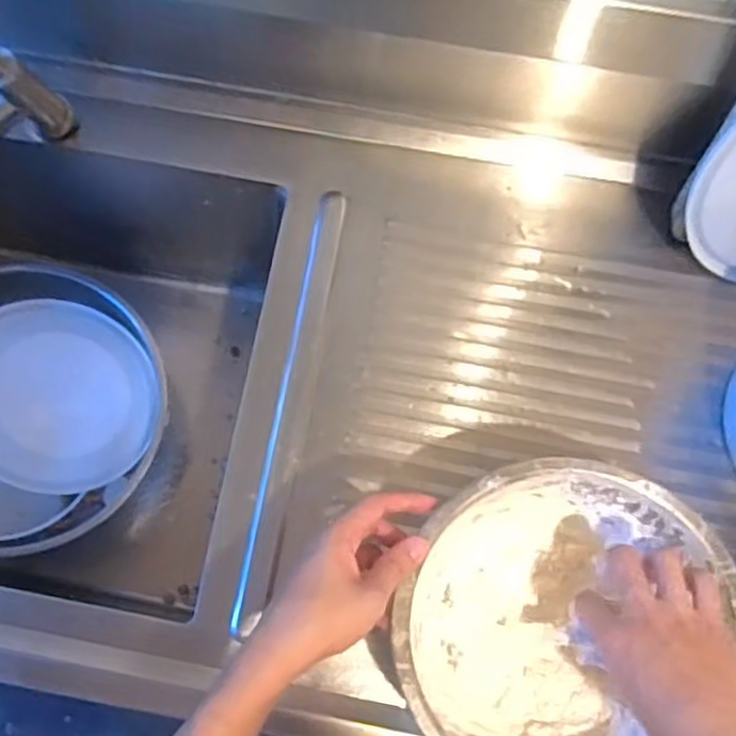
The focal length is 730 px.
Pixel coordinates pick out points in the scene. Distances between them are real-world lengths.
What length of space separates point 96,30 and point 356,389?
462 millimetres

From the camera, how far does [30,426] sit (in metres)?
0.711

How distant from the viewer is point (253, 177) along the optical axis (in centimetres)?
69.5

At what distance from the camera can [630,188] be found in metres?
0.726

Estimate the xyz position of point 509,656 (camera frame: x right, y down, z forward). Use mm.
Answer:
(109, 227, 559)

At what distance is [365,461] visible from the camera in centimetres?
60.9

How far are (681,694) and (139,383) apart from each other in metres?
0.574

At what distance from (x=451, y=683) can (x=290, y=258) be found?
385mm

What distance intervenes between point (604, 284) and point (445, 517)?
0.978 ft

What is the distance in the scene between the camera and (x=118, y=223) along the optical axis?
0.820 meters

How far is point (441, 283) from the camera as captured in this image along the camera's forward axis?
0.680 meters

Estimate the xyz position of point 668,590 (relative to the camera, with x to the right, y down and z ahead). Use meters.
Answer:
(0.190, 0.146, 0.476)

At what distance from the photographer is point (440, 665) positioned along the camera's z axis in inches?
21.55

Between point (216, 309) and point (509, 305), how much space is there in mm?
368

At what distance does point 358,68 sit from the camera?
77.7cm

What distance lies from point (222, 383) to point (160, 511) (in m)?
0.167

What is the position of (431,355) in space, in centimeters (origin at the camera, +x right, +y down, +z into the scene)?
(5.2, -0.6, 65.8)

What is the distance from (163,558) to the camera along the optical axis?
0.803 m
